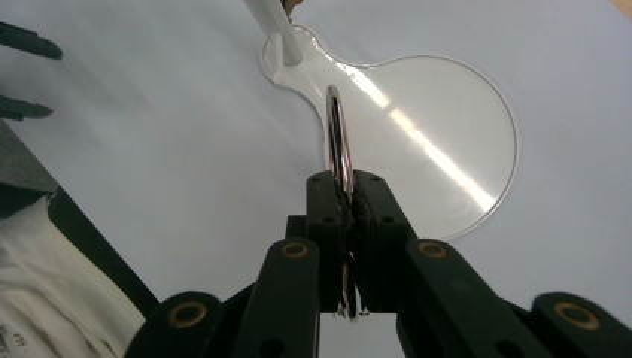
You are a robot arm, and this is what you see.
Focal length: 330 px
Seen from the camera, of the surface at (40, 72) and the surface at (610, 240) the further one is the surface at (40, 72).
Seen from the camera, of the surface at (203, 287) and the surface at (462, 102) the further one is the surface at (203, 287).
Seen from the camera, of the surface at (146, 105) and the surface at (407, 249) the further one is the surface at (146, 105).
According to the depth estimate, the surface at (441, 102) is 290 mm from the camera.
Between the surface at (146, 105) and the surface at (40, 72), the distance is 126 mm.
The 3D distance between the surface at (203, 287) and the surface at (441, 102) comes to 296 mm.
